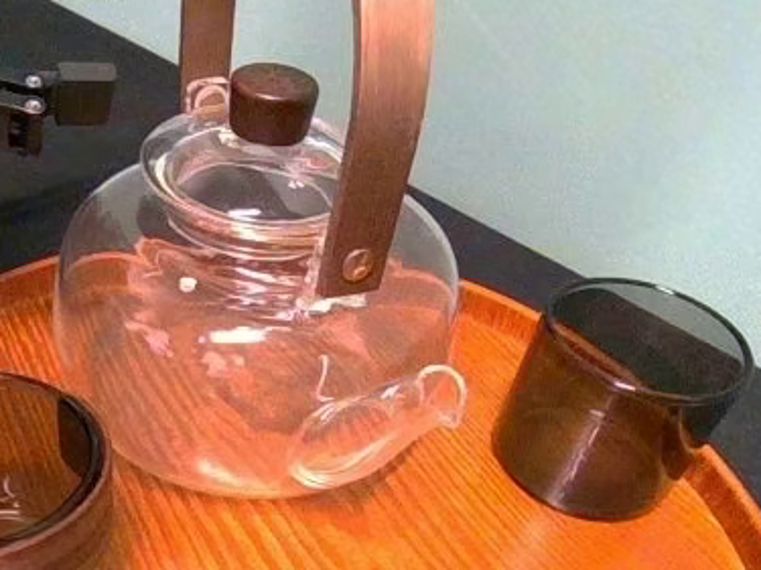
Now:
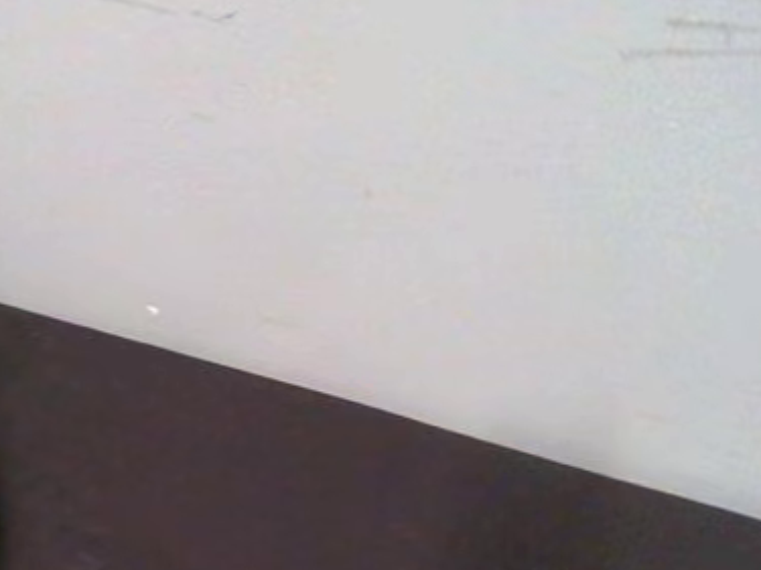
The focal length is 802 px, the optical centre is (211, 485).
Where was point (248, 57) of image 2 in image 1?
out of view
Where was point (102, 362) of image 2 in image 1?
out of view
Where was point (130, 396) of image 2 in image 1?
out of view
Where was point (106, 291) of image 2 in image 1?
out of view
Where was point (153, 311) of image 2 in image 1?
out of view
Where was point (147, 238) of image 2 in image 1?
out of view
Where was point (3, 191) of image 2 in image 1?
[749, 205]
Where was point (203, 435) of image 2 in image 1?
out of view
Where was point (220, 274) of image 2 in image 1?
out of view
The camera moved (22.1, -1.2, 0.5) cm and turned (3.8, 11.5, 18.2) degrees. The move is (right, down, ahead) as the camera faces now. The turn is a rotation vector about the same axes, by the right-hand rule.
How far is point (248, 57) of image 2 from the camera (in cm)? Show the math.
In image 1: out of view, so can't triangulate
Depth by eye ≈ 29.1 cm
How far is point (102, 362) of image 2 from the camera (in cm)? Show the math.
In image 1: out of view, so can't triangulate
Depth by eye ≈ 38.5 cm
